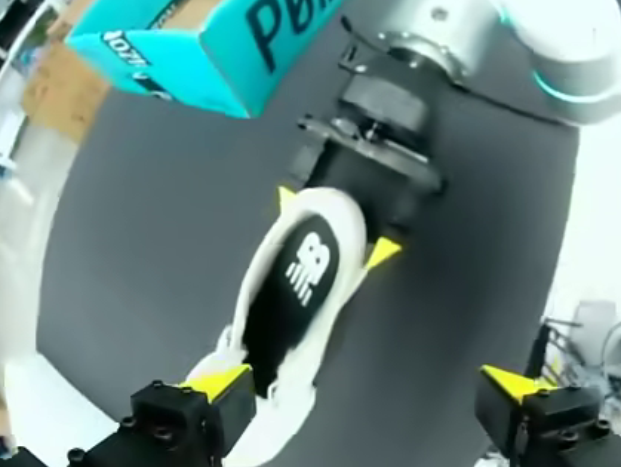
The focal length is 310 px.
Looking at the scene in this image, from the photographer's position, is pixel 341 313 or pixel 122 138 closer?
pixel 341 313

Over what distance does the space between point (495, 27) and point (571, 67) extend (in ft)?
0.272

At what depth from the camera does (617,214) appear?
34.94 inches

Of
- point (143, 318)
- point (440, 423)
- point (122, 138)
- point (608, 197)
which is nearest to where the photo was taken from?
point (440, 423)

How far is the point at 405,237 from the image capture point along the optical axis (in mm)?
304

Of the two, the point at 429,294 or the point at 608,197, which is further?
the point at 608,197

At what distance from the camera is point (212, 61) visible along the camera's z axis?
0.240m

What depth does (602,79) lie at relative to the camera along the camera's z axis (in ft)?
0.486

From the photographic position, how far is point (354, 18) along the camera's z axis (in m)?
0.358

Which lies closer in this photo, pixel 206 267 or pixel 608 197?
pixel 206 267

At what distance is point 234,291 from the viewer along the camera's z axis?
328mm

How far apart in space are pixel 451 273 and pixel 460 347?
0.079m

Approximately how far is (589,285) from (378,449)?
1208 millimetres

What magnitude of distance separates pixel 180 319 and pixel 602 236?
4.857 feet

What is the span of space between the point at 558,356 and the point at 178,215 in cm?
116.8

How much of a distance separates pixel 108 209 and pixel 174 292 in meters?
0.167

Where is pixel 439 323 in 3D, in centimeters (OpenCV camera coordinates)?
(12.8, 9.2, 28.8)

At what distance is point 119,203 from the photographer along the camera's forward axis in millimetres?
374

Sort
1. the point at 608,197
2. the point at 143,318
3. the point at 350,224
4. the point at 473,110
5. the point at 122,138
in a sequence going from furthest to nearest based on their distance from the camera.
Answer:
the point at 608,197 > the point at 122,138 > the point at 143,318 > the point at 473,110 > the point at 350,224

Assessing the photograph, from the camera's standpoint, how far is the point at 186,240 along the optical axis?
34.6cm

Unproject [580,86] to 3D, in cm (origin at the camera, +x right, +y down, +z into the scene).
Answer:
(22.1, -13.5, 17.1)

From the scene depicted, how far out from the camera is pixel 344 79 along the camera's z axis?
0.344 meters

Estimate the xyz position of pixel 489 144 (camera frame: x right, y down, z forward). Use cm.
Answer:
(19.9, -10.6, 30.5)
